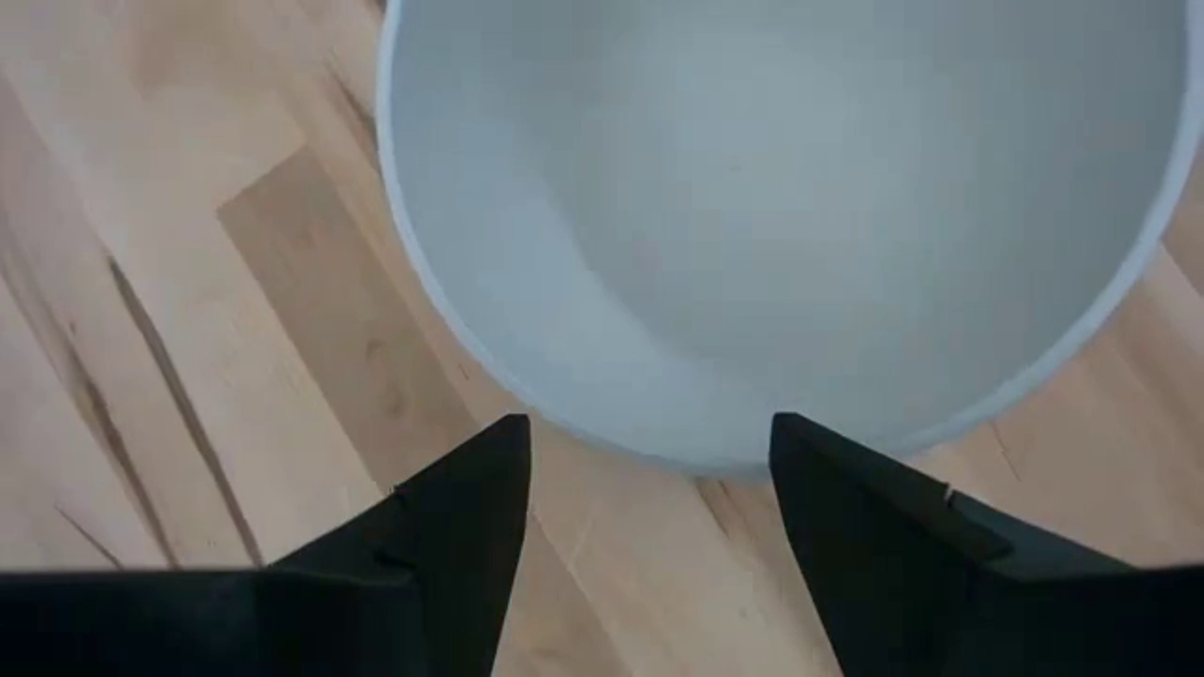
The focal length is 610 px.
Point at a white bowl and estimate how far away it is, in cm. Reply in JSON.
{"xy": [753, 207], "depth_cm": 19.7}
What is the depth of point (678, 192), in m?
0.198
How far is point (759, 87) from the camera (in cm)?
19.6
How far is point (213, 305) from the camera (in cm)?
22.5
